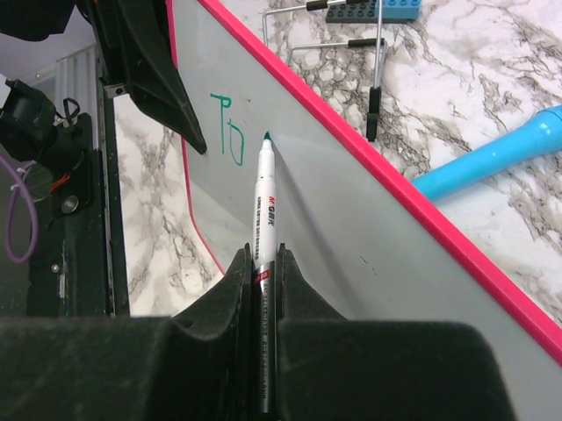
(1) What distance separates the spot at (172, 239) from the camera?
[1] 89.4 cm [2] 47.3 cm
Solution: 2
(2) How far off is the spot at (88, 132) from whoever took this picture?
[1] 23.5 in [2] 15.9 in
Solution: 1
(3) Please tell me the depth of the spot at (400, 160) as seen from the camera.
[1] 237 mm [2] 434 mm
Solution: 2
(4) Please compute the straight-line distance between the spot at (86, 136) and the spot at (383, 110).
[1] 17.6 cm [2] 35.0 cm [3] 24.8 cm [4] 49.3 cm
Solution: 4
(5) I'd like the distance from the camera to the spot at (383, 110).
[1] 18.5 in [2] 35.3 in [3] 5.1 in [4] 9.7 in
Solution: 1
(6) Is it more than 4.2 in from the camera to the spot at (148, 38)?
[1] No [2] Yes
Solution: 2
